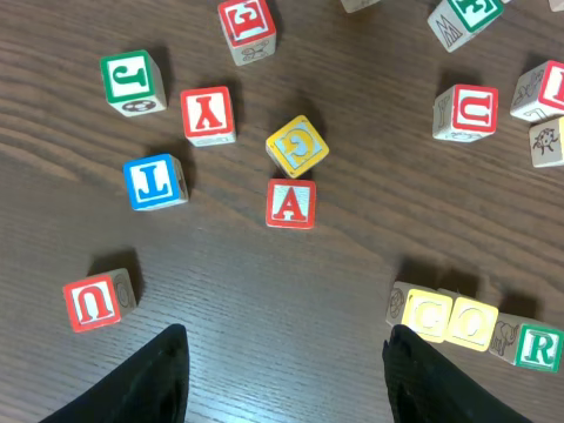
Straight-line distance, the point at (455, 56) to the point at (199, 61)? In cm, please. Answer: 18.6 centimetres.
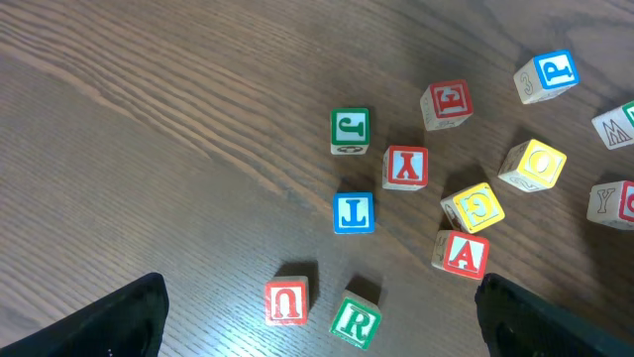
Straight-line distance, the point at (246, 103) to the point at (559, 233)? In cm, please. Answer: 28.8 centimetres.
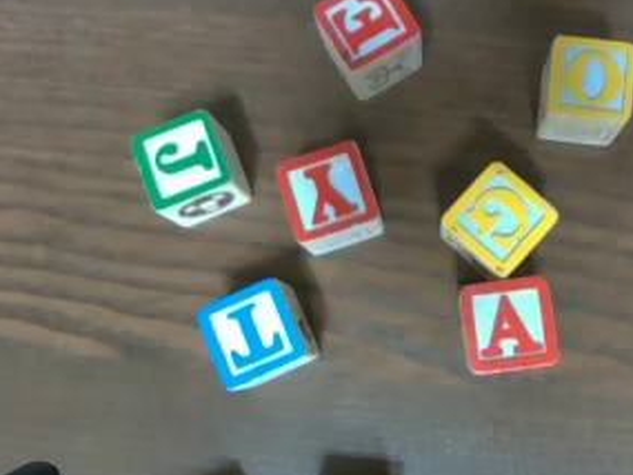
Straight-line distance, the point at (454, 123) to the point at (616, 473)? In cm, please. Answer: 14.5 centimetres.
